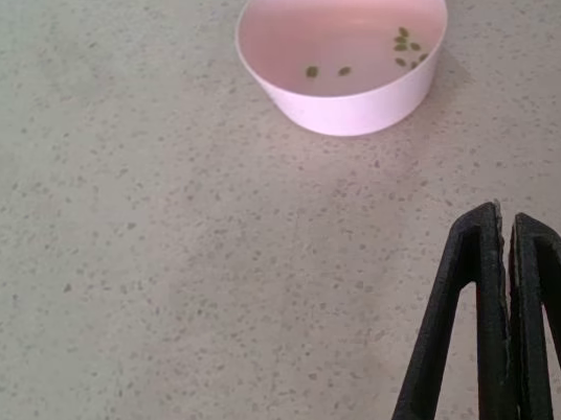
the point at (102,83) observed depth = 45 centimeters
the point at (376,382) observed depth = 30 centimeters
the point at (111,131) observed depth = 42 centimeters
